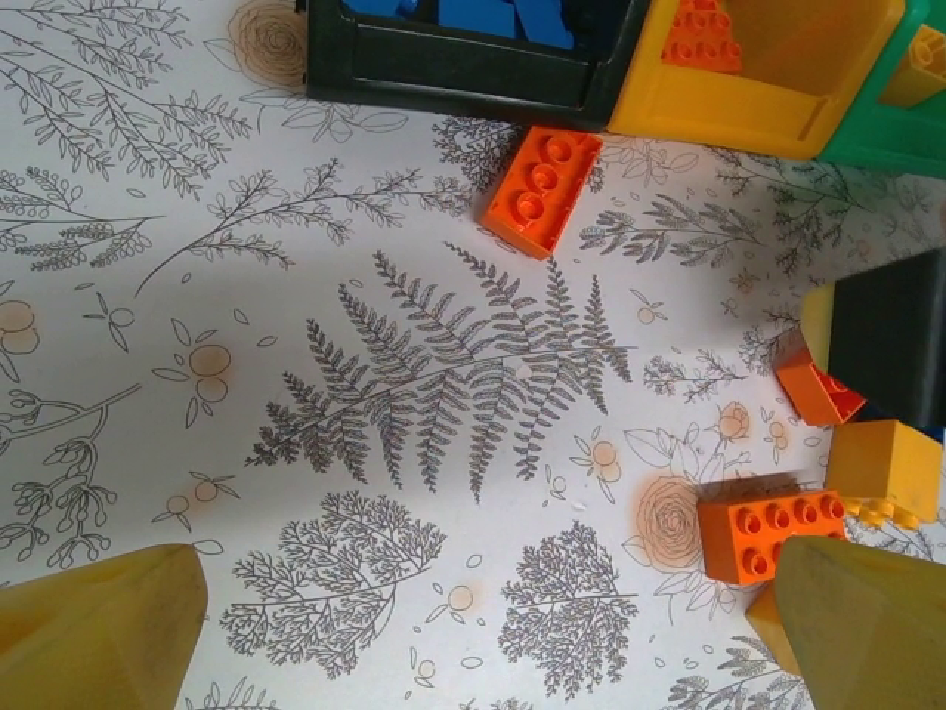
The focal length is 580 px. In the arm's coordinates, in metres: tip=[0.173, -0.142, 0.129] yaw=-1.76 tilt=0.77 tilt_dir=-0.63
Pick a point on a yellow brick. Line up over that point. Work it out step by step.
Yellow brick: at (884, 462)
Going straight down, the gripper lands at: (361, 527)
Error right in the image ≈ 0.228 m
Error up in the image ≈ 0.020 m
Image right, in the arm's axes = (cos(yaw), sin(yaw)) = (cos(-1.76), sin(-1.76)) = (-0.188, -0.982)
Image up, in the arm's axes = (-sin(yaw), cos(yaw)) = (0.982, -0.188)
Move = error right × image right + error up × image up = 0.228 × (-0.188, -0.982) + 0.020 × (0.982, -0.188) = (-0.023, -0.228) m
New position = tip + move = (0.173, -0.142) + (-0.023, -0.228) = (0.150, -0.370) m
Length of the move = √((-0.023)² + (-0.228)²) = 0.229 m
Lined up to begin with (within 0.02 m)? 0.229 ≥ 0.02, so no
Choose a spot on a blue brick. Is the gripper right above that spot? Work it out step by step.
Blue brick: at (550, 33)
Going straight down, the gripper lands at: (361, 527)
Error right in the image ≈ 0.063 m
Error up in the image ≈ 0.189 m
Image right, in the arm's axes = (cos(yaw), sin(yaw)) = (cos(-1.76), sin(-1.76)) = (-0.188, -0.982)
Image up, in the arm's axes = (-sin(yaw), cos(yaw)) = (0.982, -0.188)
Move = error right × image right + error up × image up = 0.063 × (-0.188, -0.982) + 0.189 × (0.982, -0.188) = (0.174, -0.097) m
New position = tip + move = (0.173, -0.142) + (0.174, -0.097) = (0.347, -0.239) m
Length of the move = √(0.174² + (-0.097)²) = 0.199 m
Lined up (within 0.02 m)? 0.199 ≥ 0.02, so no
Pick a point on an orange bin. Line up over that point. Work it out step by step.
Orange bin: at (809, 52)
Going straight down, the gripper lands at: (361, 527)
Error right in the image ≈ 0.198 m
Error up in the image ≈ 0.213 m
Image right, in the arm's axes = (cos(yaw), sin(yaw)) = (cos(-1.76), sin(-1.76)) = (-0.188, -0.982)
Image up, in the arm's axes = (-sin(yaw), cos(yaw)) = (0.982, -0.188)
Move = error right × image right + error up × image up = 0.198 × (-0.188, -0.982) + 0.213 × (0.982, -0.188) = (0.172, -0.234) m
New position = tip + move = (0.173, -0.142) + (0.172, -0.234) = (0.345, -0.376) m
Length of the move = √(0.172² + (-0.234)²) = 0.290 m
Lined up to begin with (within 0.02 m)? 0.290 ≥ 0.02, so no
